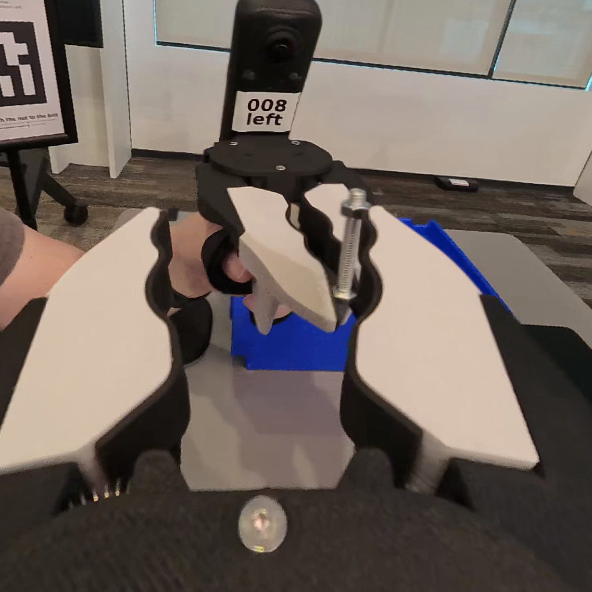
Compared with the blue bin at [288, 342], is the point at [498, 441] closer to the camera? True or false?
Answer: true
Going by depth from the camera, is the point at [175, 422] the nearer one relative to the point at [255, 120]? True or false?
Answer: true
ok so the point at [215, 346] and the point at [277, 198], which one is further away from the camera in this shot
Answer: point at [215, 346]
At what distance from the camera does the point at [427, 455] appear in cm?
Answer: 6.9
Does the point at [288, 415] fall at a range of less than 78 cm from the camera? True or false?
Answer: true
